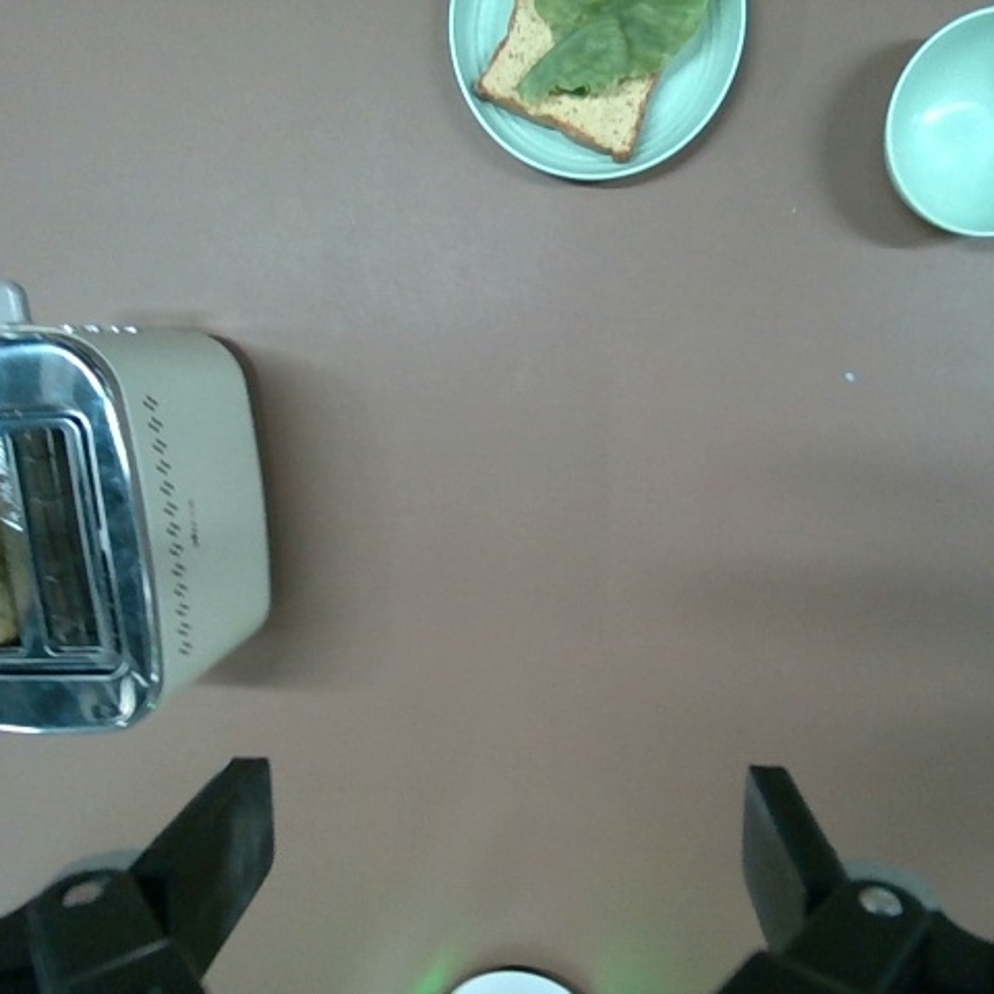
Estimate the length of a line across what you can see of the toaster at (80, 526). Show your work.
True size: about 24.9 cm
Opposite edges: (61, 326), (101, 730)
Apparent size = sqrt((101 - 61)^2 + (730 - 326)^2) = 406 px
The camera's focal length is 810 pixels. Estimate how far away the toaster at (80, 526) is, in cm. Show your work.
Distance from the camera = focal length * true size / apparent size = 810 * 24.9 / 406 = 49.7 cm
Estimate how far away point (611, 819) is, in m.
0.670
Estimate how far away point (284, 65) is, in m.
0.578
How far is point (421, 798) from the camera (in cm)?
68.3
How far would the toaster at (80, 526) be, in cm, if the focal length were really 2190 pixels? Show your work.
Distance from the camera = focal length * true size / apparent size = 2190 * 24.9 / 406 = 134.3 cm
